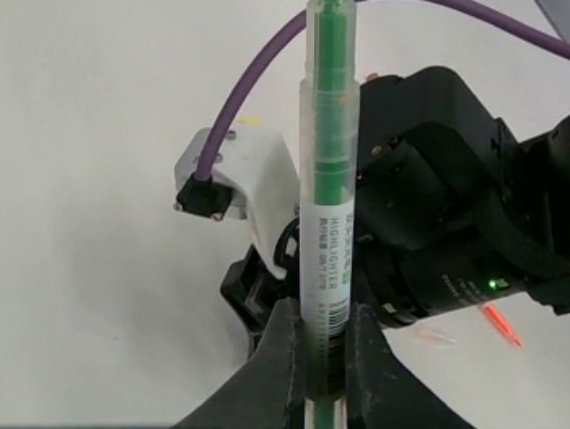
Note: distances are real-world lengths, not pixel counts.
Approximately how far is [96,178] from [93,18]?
168 mm

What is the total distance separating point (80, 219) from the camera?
1.473ft

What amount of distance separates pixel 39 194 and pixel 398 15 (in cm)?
47.9

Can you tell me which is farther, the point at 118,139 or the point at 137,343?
the point at 118,139

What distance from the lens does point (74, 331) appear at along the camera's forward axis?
404 millimetres

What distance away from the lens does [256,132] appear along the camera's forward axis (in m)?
0.326

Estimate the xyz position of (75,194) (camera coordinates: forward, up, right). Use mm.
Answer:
(459, 13, -145)

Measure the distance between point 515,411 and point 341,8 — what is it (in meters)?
0.473

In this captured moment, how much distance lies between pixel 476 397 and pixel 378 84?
1.048 feet

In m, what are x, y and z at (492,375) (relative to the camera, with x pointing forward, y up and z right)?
(0.503, -0.132, 0.170)

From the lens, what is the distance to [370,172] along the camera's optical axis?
242 mm

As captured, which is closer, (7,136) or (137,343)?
(137,343)

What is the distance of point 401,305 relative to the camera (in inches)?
12.12

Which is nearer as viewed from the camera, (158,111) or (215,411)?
(215,411)

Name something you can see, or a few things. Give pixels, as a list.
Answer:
- clear plastic barrel [328, 167]
- thin clear-barrelled green pen [326, 134]
- purple cable [500, 18]

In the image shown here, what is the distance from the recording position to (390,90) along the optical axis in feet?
0.828

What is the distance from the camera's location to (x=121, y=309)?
42.3 cm

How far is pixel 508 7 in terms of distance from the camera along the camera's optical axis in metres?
0.874
